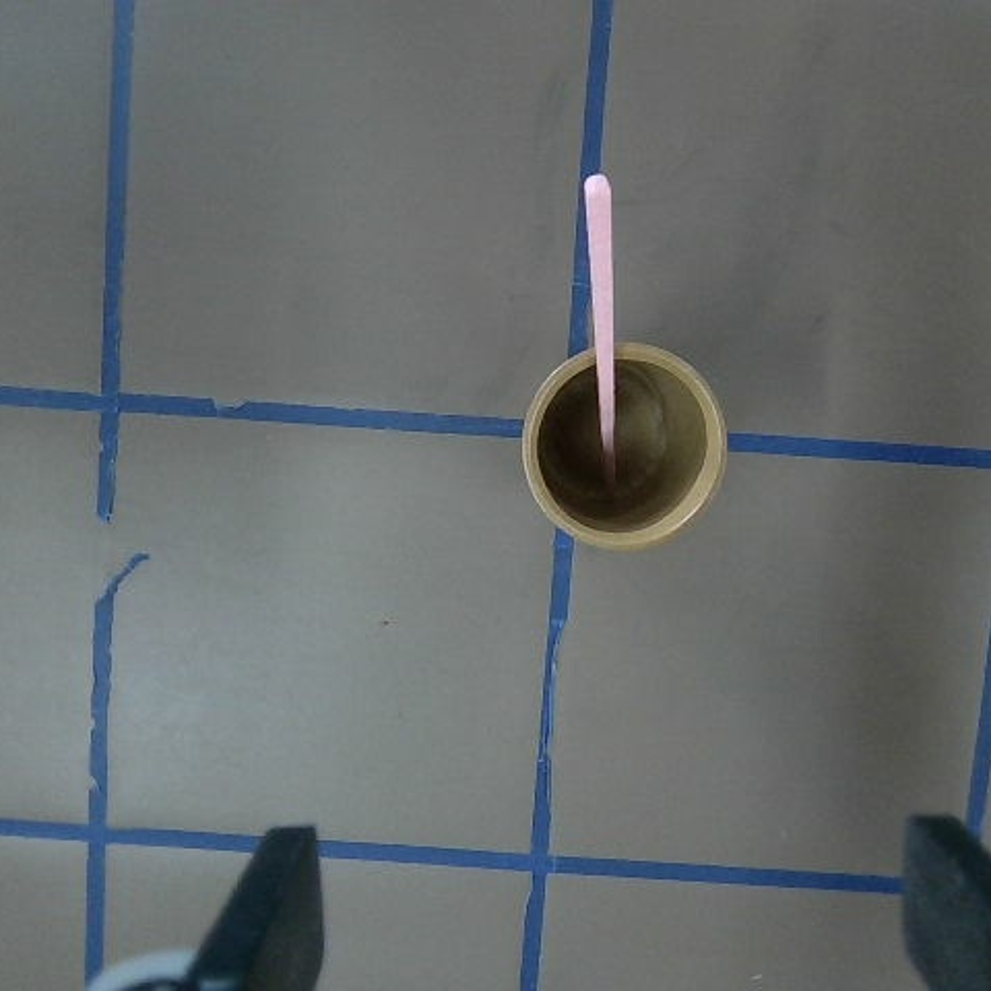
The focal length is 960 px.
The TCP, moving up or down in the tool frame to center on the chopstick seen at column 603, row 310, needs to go 10.2 cm up.
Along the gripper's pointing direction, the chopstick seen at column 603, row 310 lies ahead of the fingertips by 19.1 cm.
